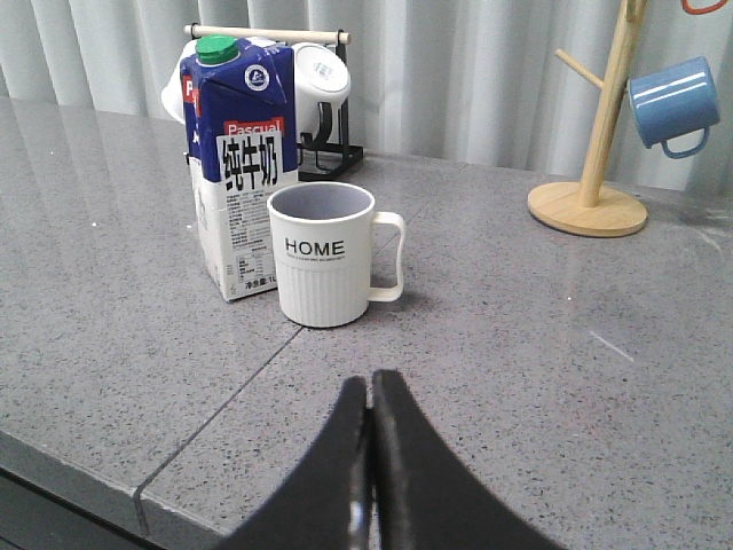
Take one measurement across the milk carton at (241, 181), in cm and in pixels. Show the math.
Real size ≈ 20.5 cm
Endpoints: (235, 39), (247, 294)
Size in pixels = √((247 − 235)² + (294 − 39)²) = 255 px
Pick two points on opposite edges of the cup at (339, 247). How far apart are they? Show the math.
Real size ≈ 11.5 cm
Endpoints: (331, 181), (349, 321)
Size in pixels = √((349 − 331)² + (321 − 181)²) = 141 px
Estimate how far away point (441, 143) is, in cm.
86.3
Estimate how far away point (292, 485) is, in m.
0.076
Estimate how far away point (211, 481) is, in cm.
32.3
